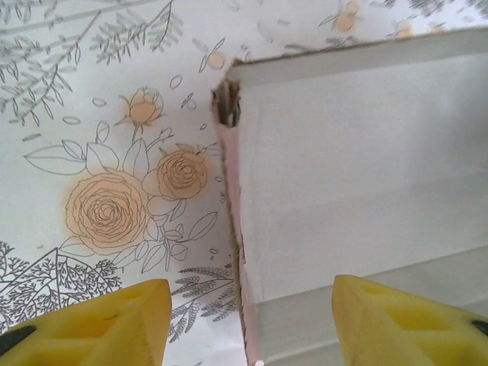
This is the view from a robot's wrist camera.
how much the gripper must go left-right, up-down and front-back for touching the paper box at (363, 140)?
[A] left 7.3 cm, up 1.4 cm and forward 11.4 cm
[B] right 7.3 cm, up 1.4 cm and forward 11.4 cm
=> [B] right 7.3 cm, up 1.4 cm and forward 11.4 cm
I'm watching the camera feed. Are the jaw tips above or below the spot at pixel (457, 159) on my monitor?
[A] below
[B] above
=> [A] below
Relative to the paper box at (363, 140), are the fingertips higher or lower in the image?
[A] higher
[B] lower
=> [B] lower
